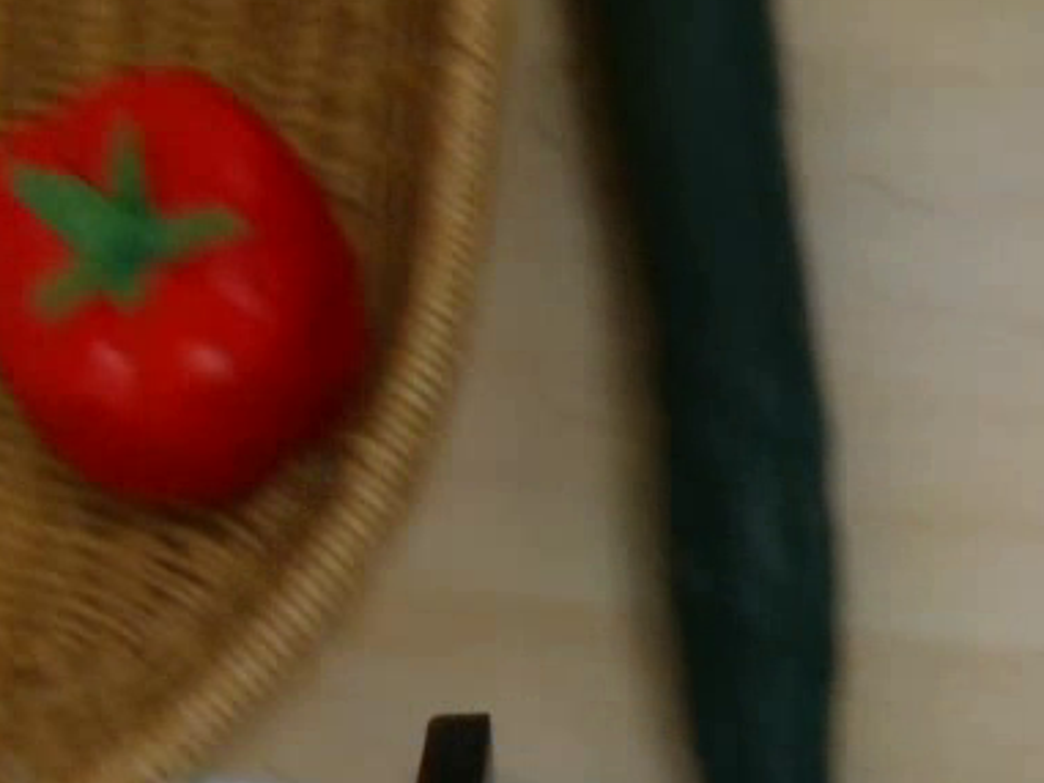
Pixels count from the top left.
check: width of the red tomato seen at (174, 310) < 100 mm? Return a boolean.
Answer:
True
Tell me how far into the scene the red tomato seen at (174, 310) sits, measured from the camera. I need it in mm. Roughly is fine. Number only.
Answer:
306
